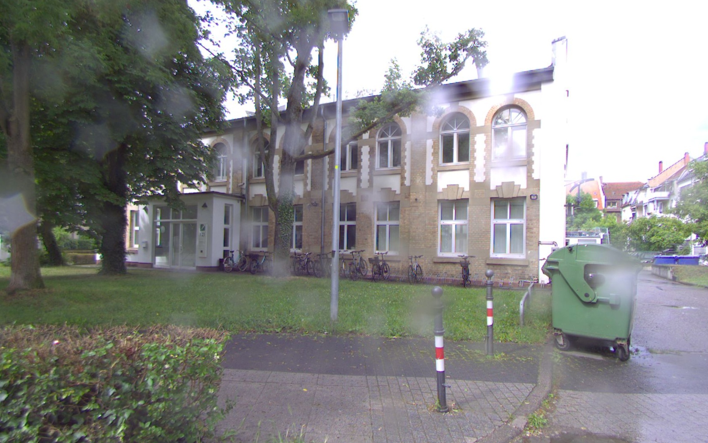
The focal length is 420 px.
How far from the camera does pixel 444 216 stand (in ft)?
58.0

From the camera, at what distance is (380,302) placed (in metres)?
8.11

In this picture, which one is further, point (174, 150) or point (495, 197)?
point (495, 197)

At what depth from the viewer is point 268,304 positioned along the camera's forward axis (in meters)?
7.55

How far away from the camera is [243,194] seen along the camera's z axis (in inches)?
865

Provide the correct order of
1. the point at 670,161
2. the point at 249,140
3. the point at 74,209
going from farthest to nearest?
the point at 670,161 > the point at 249,140 > the point at 74,209

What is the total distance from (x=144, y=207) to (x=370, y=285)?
16255 millimetres

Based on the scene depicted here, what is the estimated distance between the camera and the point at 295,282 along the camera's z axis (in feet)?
37.4

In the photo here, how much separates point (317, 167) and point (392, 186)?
3903mm

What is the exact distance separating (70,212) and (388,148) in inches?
485

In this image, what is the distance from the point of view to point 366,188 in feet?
61.9

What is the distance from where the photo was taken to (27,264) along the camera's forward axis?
26.9 ft

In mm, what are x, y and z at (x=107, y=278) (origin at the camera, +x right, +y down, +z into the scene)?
(-6767, 1510, 11131)

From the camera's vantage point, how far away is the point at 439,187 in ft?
57.3

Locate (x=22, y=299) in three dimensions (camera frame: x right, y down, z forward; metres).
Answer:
(-6.16, 1.39, 7.46)

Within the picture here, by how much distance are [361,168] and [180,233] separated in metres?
10.0

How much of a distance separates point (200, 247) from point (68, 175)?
8.18 meters

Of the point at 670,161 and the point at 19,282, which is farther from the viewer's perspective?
the point at 670,161

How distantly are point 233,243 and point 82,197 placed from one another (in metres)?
9.26

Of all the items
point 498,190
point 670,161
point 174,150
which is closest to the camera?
point 174,150

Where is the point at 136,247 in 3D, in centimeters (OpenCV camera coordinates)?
(-1200, 137, 2252)

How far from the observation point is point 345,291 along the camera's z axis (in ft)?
32.6
